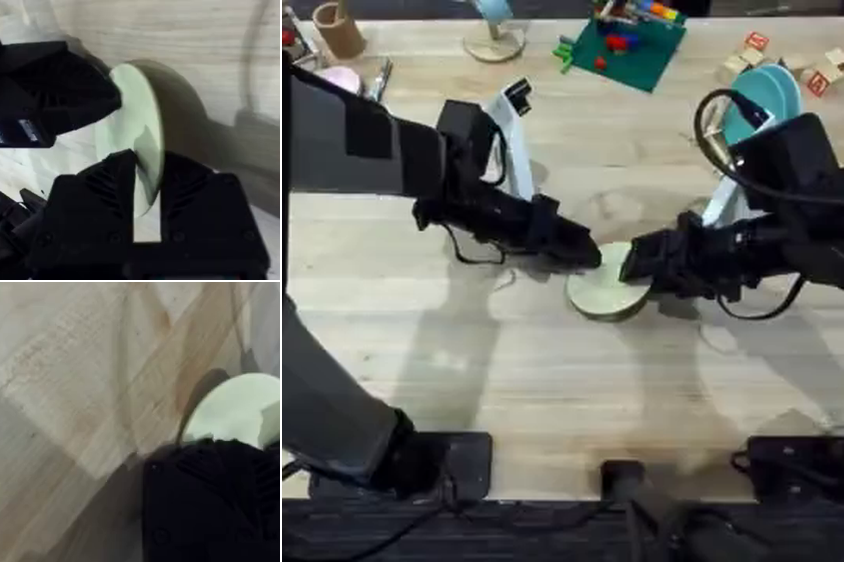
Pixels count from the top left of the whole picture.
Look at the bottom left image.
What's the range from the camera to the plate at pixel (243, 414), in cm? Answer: Approximately 20.5 centimetres.
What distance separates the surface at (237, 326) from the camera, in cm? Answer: Approximately 25.5 centimetres.
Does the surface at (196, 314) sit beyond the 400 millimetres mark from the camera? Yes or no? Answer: No.
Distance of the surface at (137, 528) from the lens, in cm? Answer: Approximately 17.3 centimetres.
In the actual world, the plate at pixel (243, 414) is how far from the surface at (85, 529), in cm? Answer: Approximately 11.8 centimetres.
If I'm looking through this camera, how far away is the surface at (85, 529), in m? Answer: Approximately 0.141 metres.
